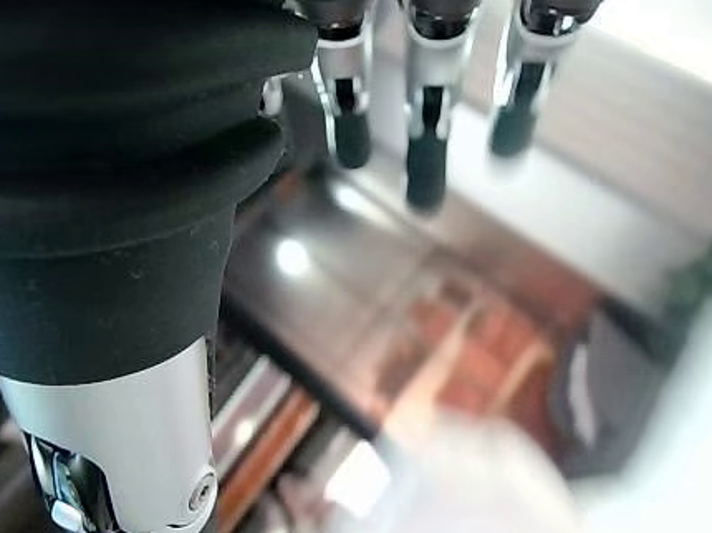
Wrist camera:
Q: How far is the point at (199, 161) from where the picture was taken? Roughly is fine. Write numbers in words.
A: Six centimetres.
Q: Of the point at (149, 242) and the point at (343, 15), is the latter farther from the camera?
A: Yep.
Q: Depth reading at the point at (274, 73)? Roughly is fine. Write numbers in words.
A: Seven centimetres.
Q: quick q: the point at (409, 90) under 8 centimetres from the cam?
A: Nope.
